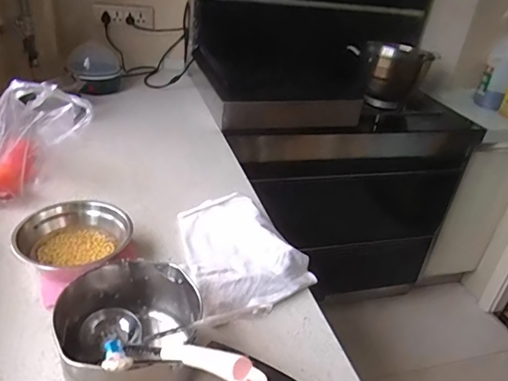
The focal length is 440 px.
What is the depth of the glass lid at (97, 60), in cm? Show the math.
Edges: (66, 64), (120, 64)
Real span: about 16.1 cm
Span in pixels = 120 - 66 = 54 px
Distance from the camera = focal length * real span / span in pixels = 440 * 16.1 / 54 = 131.2 cm
